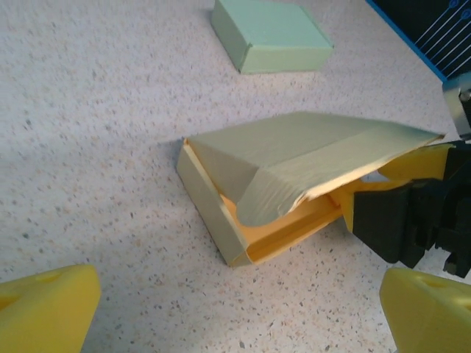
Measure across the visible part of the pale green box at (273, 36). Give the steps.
Real size ≈ 16.1 cm
Edges: (218, 36), (327, 36)
Apparent size = 327 - 218 = 109 px
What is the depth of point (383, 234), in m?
0.20
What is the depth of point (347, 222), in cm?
22.8
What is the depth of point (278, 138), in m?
0.22
